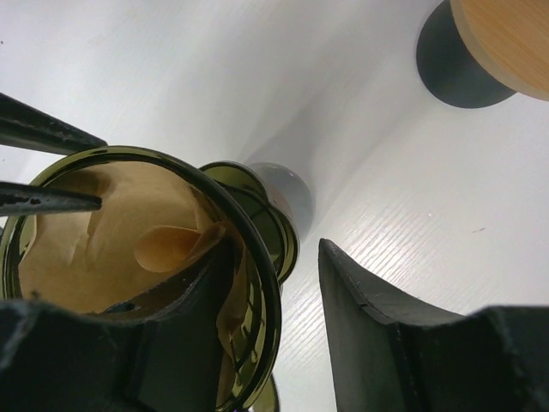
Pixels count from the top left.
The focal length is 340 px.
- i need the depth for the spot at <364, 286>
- Approx. 9.1 centimetres.
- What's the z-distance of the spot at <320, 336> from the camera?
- Approx. 32.1 centimetres.
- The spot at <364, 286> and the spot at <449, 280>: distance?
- Approx. 24.5 centimetres.
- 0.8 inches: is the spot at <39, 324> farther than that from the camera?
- Yes.
